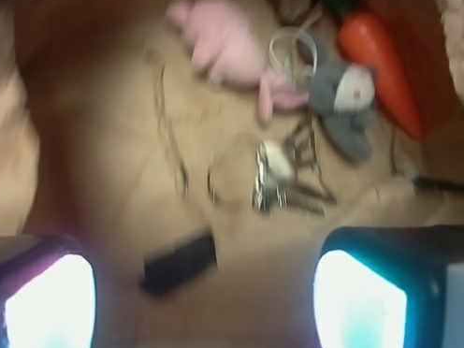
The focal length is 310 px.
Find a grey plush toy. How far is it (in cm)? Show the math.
Location: (341, 87)
Endpoints: (309, 97), (373, 97)
Size in pixels = 373 - 309 = 64 px
Real size ≈ 3.8 cm
Distance = focal length · real size / size in pixels = 310 · 3.8 / 64 = 18.4 cm
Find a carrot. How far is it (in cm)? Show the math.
Location: (366, 42)
Endpoints: (348, 15), (421, 125)
Size in pixels = √((421 - 348)² + (125 - 15)²) = 132 px
Real size ≈ 9.1 cm
Distance = focal length · real size / size in pixels = 310 · 9.1 / 132 = 21.4 cm
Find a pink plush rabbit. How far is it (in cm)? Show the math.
Location: (214, 26)
Endpoints: (208, 76), (256, 39)
Size in pixels = √((256 - 208)² + (76 - 39)²) = 61 px
Real size ≈ 4.0 cm
Distance = focal length · real size / size in pixels = 310 · 4.0 / 61 = 20.3 cm
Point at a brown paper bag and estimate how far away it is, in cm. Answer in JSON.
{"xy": [90, 162], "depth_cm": 20.6}
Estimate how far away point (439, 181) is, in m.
0.183
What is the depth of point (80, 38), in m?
0.211
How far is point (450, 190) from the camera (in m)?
0.169
